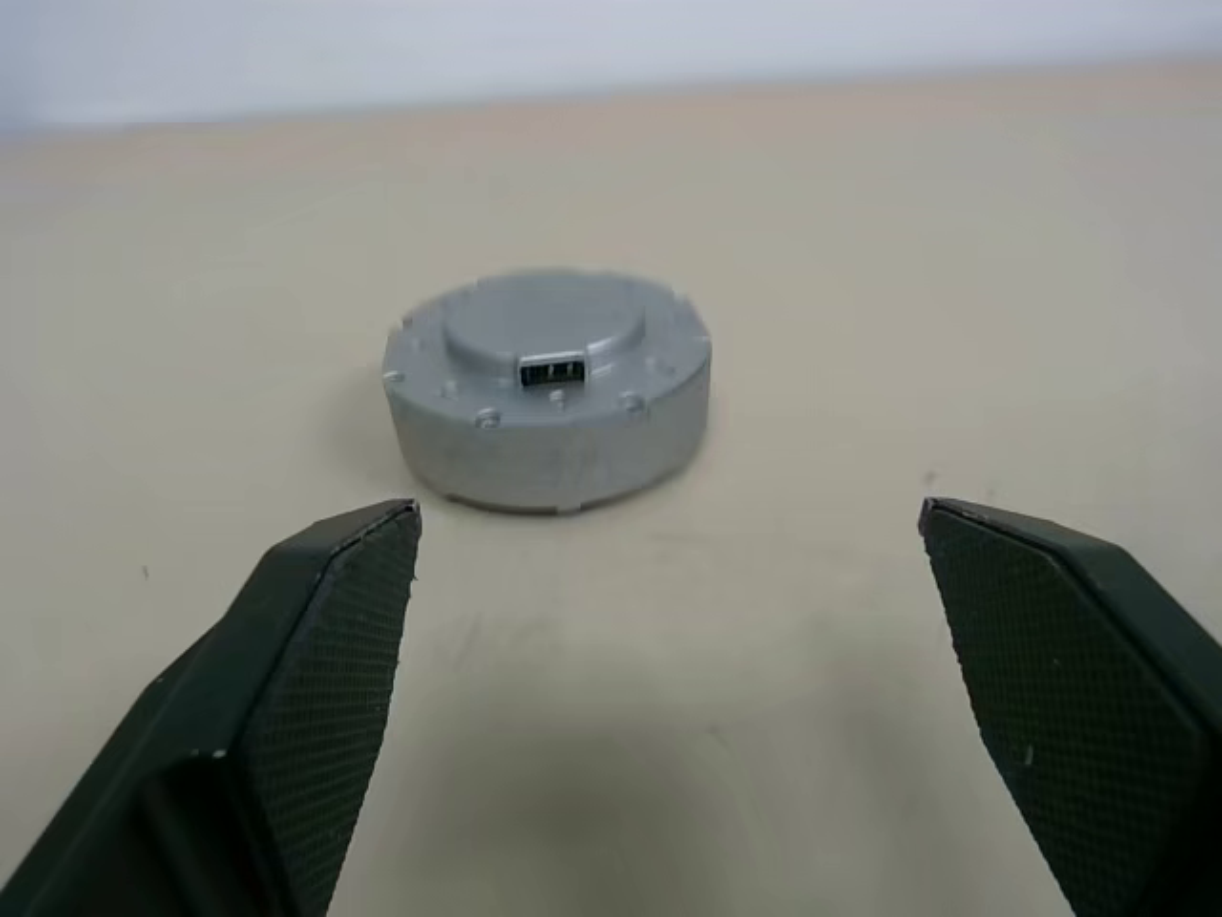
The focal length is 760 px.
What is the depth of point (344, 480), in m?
0.199
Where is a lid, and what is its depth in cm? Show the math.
Location: (543, 329)
Edges: (384, 391), (709, 391)
Size in the image = 709 − 384 = 325 px
True size ≈ 7.9 cm
Distance from the camera = focal length × true size ÷ size in the image = 760 × 7.9 ÷ 325 = 18.5 cm
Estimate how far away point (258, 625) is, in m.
0.065
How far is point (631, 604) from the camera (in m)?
0.162
